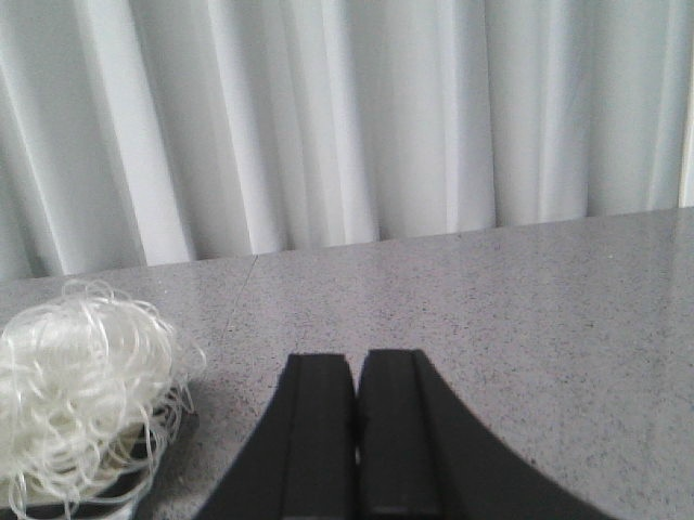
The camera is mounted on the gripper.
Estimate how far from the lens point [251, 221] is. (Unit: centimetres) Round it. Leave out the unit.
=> 72
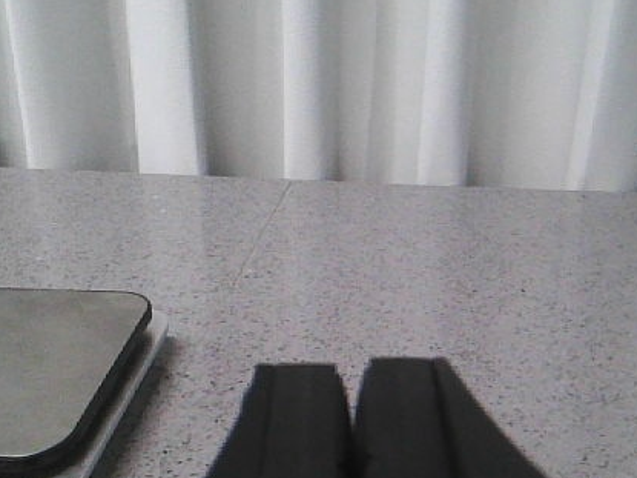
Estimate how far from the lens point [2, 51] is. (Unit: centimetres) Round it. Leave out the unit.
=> 75
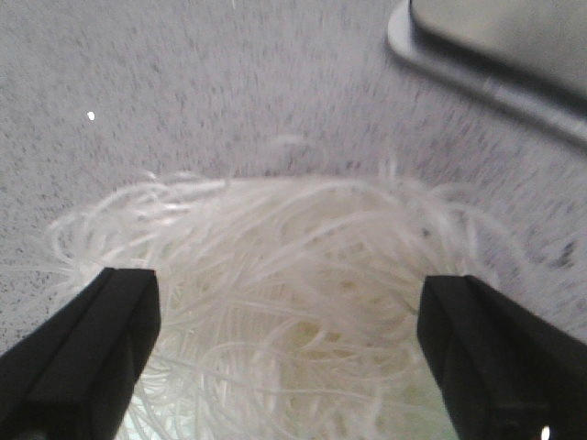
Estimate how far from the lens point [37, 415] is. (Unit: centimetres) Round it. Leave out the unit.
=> 6
